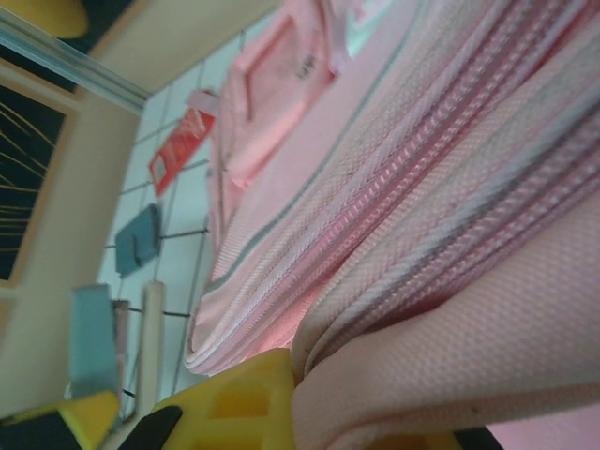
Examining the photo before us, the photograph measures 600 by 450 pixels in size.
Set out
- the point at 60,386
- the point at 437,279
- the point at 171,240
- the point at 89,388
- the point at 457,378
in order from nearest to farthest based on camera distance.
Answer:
1. the point at 457,378
2. the point at 437,279
3. the point at 89,388
4. the point at 171,240
5. the point at 60,386

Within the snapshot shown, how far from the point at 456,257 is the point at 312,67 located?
0.202 metres

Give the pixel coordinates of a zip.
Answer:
[384,187]

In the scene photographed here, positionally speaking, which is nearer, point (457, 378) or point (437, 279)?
point (457, 378)

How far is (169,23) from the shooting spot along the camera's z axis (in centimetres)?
57.4

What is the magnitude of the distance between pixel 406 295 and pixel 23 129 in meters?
0.748

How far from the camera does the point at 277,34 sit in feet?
1.029

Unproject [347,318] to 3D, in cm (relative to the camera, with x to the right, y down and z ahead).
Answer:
(1.1, 2.1, 8.8)

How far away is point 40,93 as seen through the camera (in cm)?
64.3

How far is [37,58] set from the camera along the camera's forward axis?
0.634 meters

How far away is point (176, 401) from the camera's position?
0.240 feet

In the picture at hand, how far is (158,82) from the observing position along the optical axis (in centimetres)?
70.1

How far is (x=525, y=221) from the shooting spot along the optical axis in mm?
77

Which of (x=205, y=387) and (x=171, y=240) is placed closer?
(x=205, y=387)

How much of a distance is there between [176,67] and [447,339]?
711mm

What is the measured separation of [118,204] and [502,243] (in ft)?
2.276

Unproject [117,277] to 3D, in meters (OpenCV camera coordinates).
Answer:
(-0.284, 0.076, 0.575)

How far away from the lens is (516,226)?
0.078 meters
